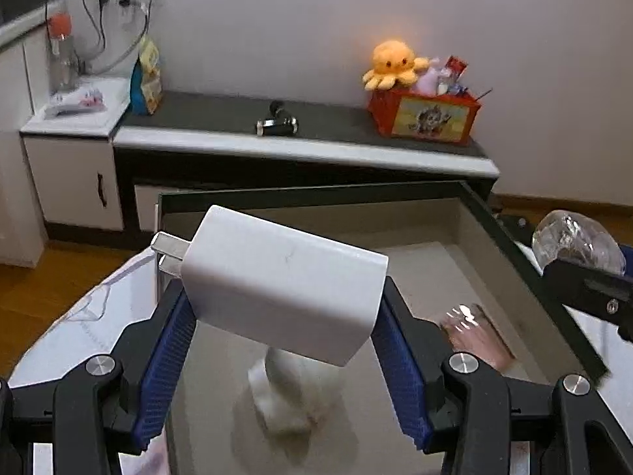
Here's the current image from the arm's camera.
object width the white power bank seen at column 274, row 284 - 4.9 centimetres
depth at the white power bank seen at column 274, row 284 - 9.2 centimetres
